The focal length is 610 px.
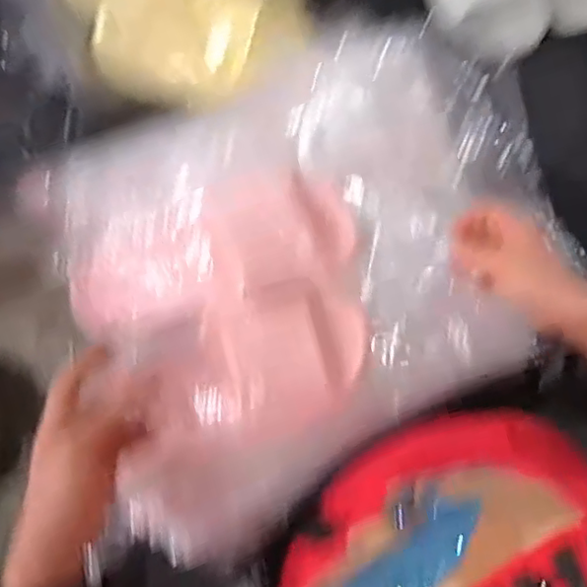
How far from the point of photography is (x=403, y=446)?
515mm

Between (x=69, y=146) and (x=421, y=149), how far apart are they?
315mm

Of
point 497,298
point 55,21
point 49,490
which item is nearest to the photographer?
point 49,490

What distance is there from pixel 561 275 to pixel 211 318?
0.278 meters

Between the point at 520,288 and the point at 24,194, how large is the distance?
1.384 feet

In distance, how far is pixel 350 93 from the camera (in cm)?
52.5

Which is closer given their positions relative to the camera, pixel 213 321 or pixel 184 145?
pixel 213 321

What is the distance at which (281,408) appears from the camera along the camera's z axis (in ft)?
1.657

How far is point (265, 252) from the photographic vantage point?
505 mm

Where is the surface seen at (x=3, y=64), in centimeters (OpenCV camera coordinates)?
(-23.9, -19.1, 50.8)

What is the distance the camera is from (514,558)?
23.0cm

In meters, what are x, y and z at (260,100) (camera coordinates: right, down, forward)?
(-0.030, -0.186, 0.573)

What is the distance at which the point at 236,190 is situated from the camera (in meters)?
0.508

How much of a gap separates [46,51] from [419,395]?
448mm

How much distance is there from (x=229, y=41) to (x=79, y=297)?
27.8 centimetres

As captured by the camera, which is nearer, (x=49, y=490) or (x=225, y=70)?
(x=49, y=490)

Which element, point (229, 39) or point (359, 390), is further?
point (229, 39)

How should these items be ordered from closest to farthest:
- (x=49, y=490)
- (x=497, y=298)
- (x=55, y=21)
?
(x=49, y=490)
(x=497, y=298)
(x=55, y=21)

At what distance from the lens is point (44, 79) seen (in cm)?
54.1

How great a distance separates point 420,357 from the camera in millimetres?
519

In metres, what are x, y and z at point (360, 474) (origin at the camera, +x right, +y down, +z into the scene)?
(0.056, 0.146, 0.510)

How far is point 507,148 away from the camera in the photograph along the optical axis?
54.6cm

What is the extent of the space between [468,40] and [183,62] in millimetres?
321
